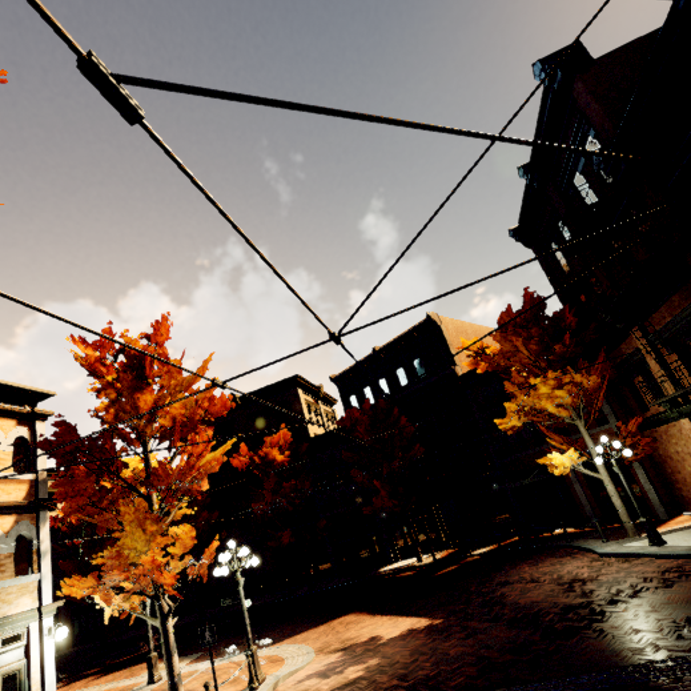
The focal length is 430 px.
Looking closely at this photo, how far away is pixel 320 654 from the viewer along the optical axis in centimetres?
1264

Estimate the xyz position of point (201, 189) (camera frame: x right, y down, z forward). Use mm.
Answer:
(-699, -742, 2032)

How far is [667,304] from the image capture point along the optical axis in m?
14.6

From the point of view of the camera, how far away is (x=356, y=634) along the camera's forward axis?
45.5 ft

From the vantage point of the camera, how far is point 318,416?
37.8 meters

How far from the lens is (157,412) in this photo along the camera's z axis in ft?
36.4

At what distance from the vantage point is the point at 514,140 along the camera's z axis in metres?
2.43

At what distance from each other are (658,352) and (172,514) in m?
17.1

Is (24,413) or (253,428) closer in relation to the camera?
(24,413)

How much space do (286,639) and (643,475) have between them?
1641 cm

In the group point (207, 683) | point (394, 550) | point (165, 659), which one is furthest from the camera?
point (394, 550)

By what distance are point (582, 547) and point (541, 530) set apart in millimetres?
6666

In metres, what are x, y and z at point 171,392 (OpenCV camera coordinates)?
(-4.88, 1.31, 11.41)

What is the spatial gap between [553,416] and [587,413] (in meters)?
2.05

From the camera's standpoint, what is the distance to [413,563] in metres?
25.3

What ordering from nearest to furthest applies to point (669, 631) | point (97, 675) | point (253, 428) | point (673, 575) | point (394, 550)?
point (669, 631)
point (673, 575)
point (97, 675)
point (394, 550)
point (253, 428)

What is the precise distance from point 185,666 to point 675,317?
20.5 metres

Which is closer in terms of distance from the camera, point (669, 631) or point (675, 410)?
point (669, 631)

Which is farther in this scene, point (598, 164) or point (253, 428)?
point (253, 428)

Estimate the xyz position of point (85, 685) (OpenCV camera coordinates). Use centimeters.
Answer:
(-1131, 1474, 1694)

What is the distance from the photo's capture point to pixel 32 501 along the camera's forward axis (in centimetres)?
1140

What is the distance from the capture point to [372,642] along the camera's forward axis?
1248 centimetres

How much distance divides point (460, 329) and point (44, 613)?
27180mm
